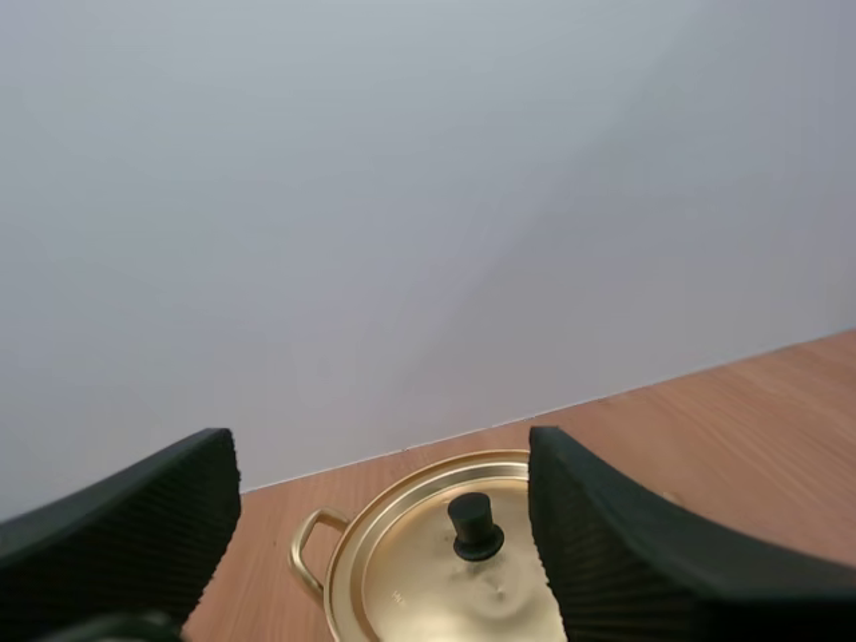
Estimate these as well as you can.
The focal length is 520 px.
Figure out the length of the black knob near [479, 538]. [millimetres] about 33 mm
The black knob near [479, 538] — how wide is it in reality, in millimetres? about 21 mm
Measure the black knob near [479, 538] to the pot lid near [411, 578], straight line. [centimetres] about 4.1 cm
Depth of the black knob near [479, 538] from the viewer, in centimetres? about 26.4 cm
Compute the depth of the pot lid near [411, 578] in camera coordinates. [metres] about 0.265 m
